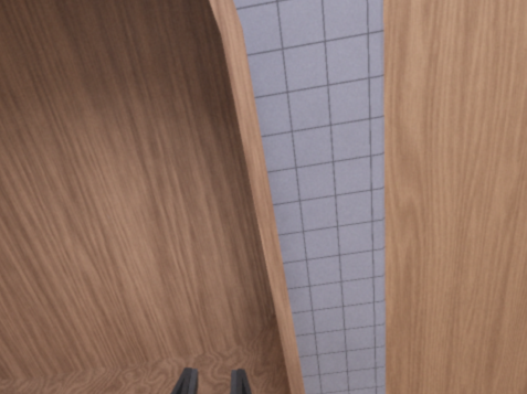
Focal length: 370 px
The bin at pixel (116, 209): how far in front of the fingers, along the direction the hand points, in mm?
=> About 75 mm.
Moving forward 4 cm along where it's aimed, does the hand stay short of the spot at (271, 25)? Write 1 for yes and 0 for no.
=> 1
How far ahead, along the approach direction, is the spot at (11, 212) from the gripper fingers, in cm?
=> About 7.4 cm.
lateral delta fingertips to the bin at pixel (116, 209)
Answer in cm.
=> Left 5.6 cm.
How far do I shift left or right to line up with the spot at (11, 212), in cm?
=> Left 11.0 cm.
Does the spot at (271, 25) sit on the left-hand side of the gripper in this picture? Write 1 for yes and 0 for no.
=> 0
